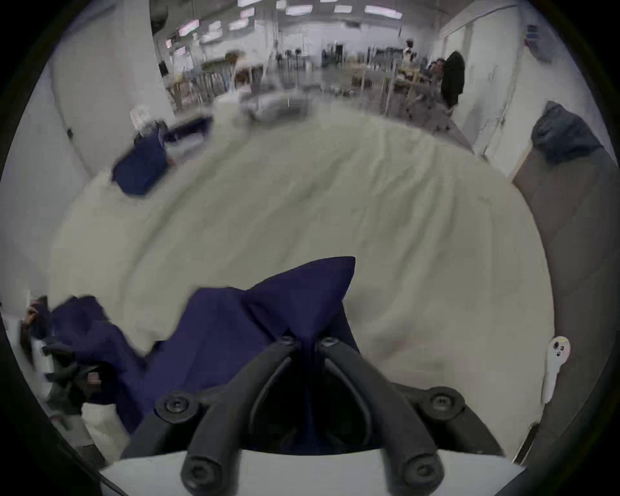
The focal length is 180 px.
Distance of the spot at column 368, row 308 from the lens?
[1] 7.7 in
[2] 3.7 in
[1] 7.7 in
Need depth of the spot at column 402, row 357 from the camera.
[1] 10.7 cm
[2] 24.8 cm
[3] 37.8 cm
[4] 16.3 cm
[4] 16.3 cm
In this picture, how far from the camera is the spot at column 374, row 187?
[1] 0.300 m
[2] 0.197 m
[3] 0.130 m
[1] 0.300 m
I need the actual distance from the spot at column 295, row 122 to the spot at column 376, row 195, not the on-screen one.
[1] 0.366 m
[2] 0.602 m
[1] 0.366 m
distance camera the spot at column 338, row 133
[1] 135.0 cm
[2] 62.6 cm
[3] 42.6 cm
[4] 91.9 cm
[3] 42.6 cm
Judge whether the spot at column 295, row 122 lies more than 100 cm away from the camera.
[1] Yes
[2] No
[2] No
